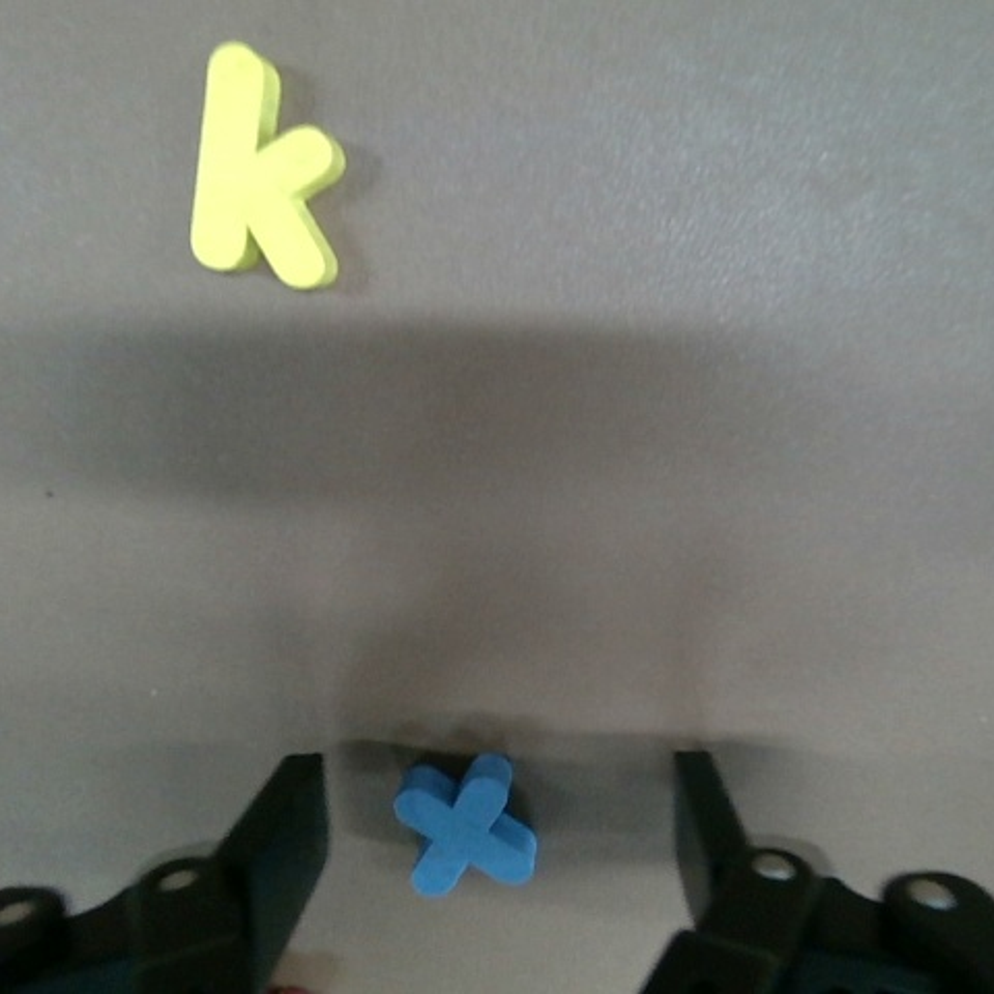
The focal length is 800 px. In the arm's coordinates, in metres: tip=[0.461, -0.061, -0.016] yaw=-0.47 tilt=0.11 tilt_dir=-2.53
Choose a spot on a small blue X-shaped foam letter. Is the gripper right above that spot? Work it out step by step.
Small blue X-shaped foam letter: at (466, 827)
Going straight down, the gripper lands at: (498, 791)
Gap right in the picture: about -0.004 m
Gap up in the picture: about 0.002 m
Picture right, in the arm's axes = (cos(yaw), sin(yaw)) = (cos(-0.47), sin(-0.47)) = (0.892, -0.453)
Picture up, in the arm's axes = (-sin(yaw), cos(yaw)) = (0.453, 0.892)
Move = gap right * picture right + gap up * picture up = -0.004 * (0.892, -0.453) + 0.002 * (0.453, 0.892) = (-0.003, 0.004) m
New position = tip + move = (0.461, -0.061) + (-0.003, 0.004) = (0.458, -0.057) m
Length of the move = sqrt((-0.003)^2 + 0.004^2) = 0.005 m
Lined up (within 0.02 m)? 0.005 < 0.02, so yes
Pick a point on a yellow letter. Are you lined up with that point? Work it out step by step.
Yellow letter: at (259, 177)
Going straight down, the gripper lands at: (498, 791)
Gap right in the picture: about -0.032 m
Gap up in the picture: about 0.117 m
Picture right, in the arm's axes = (cos(yaw), sin(yaw)) = (cos(-0.47), sin(-0.47)) = (0.892, -0.453)
Picture up, in the arm's axes = (-sin(yaw), cos(yaw)) = (0.453, 0.892)
Move = gap right * picture right + gap up * picture up = -0.032 * (0.892, -0.453) + 0.117 * (0.453, 0.892) = (0.024, 0.119) m
New position = tip + move = (0.461, -0.061) + (0.024, 0.119) = (0.485, 0.058) m
Length of the move = sqrt(0.024^2 + 0.119^2) = 0.121 m
Lined up (within 0.02 m)? 0.121 >= 0.02, so no
